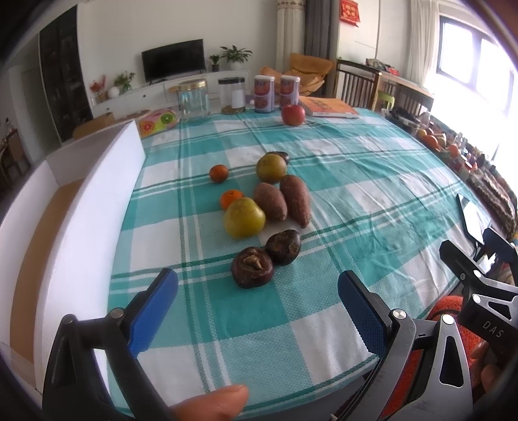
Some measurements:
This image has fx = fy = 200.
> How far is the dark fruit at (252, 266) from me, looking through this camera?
19.9 cm
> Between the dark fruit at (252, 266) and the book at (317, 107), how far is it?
59.3 cm
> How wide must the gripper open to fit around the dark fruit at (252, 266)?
4.4 cm
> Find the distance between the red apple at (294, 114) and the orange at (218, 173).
29.9 cm
